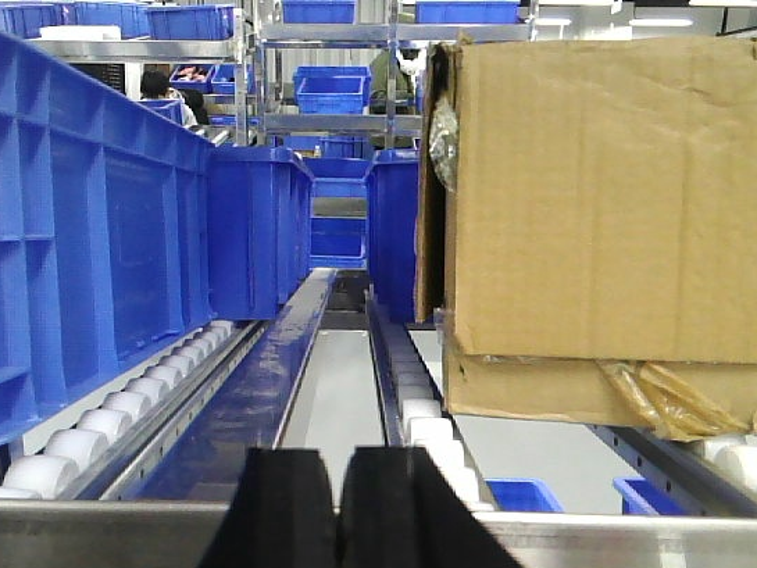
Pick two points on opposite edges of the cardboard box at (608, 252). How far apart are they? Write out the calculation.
True span: about 19.1 cm
Edges: (608, 42), (608, 425)
Span in the image = 425 - 42 = 383 px
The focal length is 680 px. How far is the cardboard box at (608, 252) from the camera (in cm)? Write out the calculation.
Depth = focal length * true span / span in the image = 680 * 19.1 / 383 = 33.9 cm
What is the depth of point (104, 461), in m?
0.32
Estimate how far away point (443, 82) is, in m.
0.36
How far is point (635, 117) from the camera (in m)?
0.33
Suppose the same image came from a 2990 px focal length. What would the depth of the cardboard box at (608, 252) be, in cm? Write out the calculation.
Depth = focal length * true span / span in the image = 2990 * 19.1 / 383 = 149.1 cm
